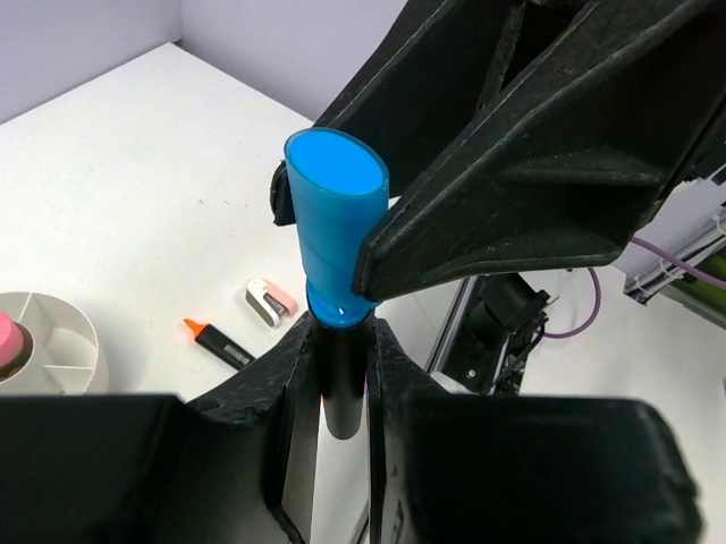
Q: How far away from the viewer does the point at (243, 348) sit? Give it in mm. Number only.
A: 549
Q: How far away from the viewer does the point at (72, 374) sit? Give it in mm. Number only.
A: 406
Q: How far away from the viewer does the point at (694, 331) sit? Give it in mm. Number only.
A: 812
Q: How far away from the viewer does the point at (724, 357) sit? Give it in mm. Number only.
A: 793
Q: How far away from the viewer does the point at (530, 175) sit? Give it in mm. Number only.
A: 92
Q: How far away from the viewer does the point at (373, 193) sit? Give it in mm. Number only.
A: 80
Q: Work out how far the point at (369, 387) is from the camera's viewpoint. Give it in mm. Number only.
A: 90
